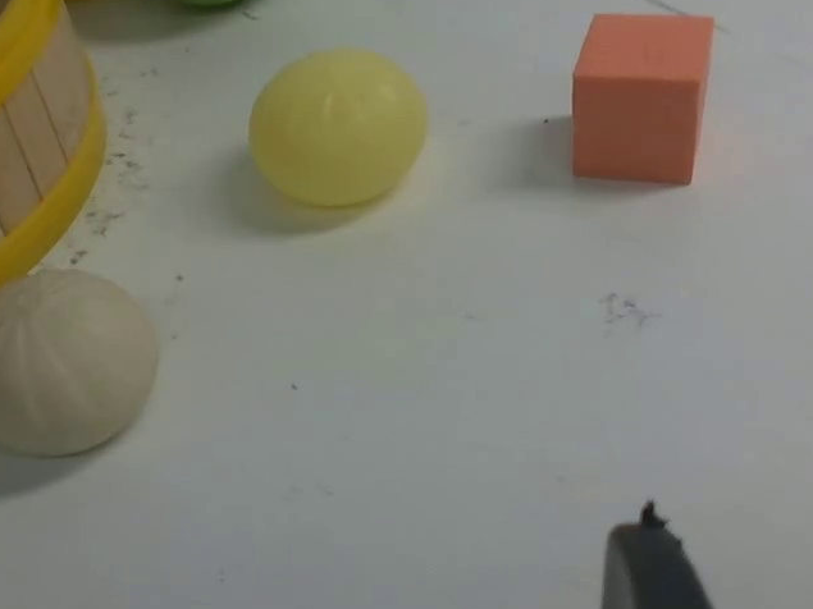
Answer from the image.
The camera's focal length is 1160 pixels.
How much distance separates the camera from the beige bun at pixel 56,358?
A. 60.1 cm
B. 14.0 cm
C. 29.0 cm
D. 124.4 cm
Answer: C. 29.0 cm
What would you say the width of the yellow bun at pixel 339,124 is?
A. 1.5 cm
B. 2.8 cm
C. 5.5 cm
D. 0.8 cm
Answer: C. 5.5 cm
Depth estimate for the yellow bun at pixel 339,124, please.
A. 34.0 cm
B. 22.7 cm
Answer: A. 34.0 cm
